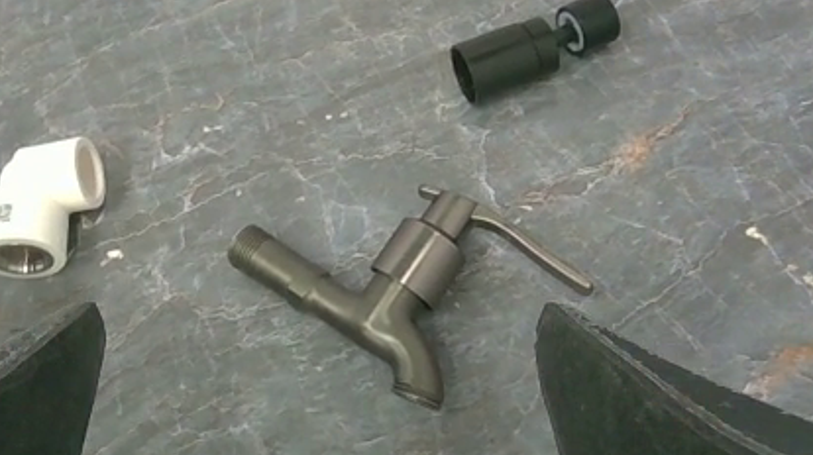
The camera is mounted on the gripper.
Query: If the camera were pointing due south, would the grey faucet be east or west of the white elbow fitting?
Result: west
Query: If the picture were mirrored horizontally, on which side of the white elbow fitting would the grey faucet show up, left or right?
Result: left
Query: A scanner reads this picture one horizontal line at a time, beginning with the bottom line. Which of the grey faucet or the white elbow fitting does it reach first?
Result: the grey faucet
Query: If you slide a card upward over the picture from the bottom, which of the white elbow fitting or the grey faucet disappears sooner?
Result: the grey faucet
